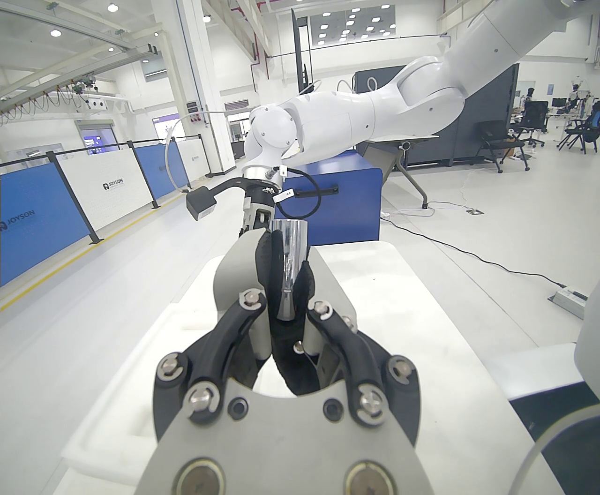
Input: Give me the depth of the lock near column 289, row 248. Answer in feet.
Output: 0.4 feet
Input: If I'm looking through this camera, how far away is pixel column 144, row 314? Answer in feet.
Output: 4.9 feet
Input: How distant is pixel column 367, row 33 from the lock near column 289, row 248? Answer in feet.
Output: 27.0 feet
Input: Pixel column 398, row 52 is how far from the camera? Answer in feet.
Output: 18.7 feet
Input: Give an estimate of the distance between pixel column 88, row 53 and pixel column 364, row 10. Answer in feet.
Output: 21.6 feet
Input: What's the range from the camera to pixel column 367, row 33? Answer in feet.
Output: 18.2 feet
